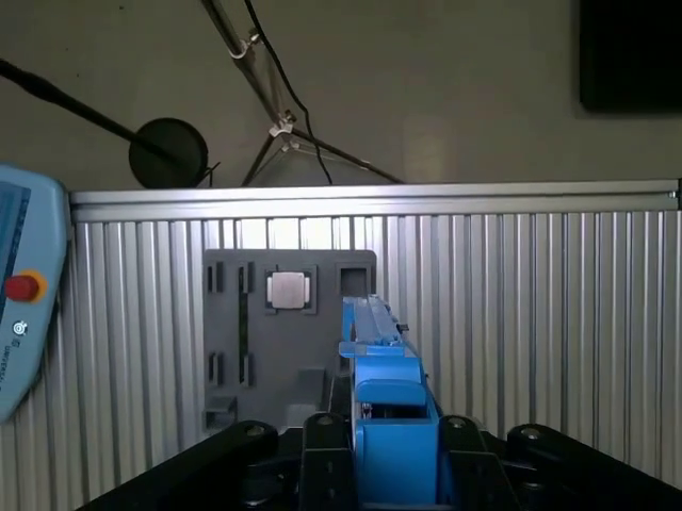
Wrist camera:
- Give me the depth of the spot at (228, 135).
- Approximately 50.6 inches.
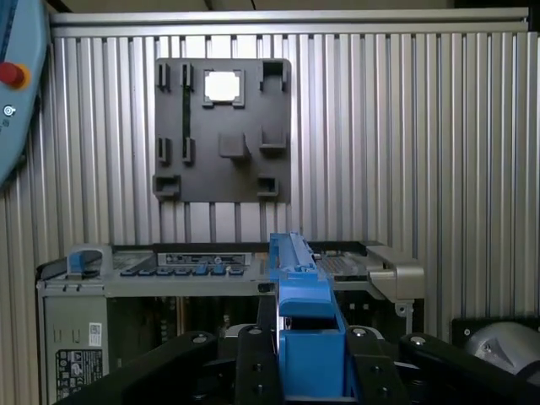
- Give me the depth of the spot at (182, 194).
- Approximately 19.9 inches.
